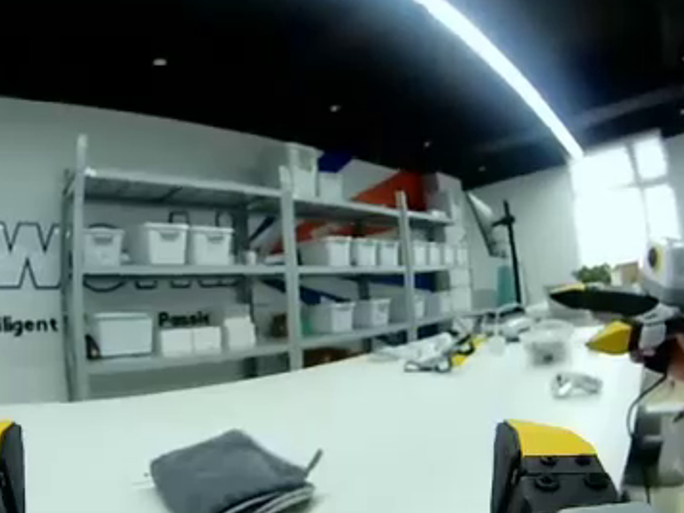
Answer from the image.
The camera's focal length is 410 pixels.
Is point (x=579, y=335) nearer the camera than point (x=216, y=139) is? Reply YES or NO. YES
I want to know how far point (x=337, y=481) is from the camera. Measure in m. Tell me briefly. Depth: 0.54 m.
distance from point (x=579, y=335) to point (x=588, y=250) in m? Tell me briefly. About 4.13 m, straight-line.
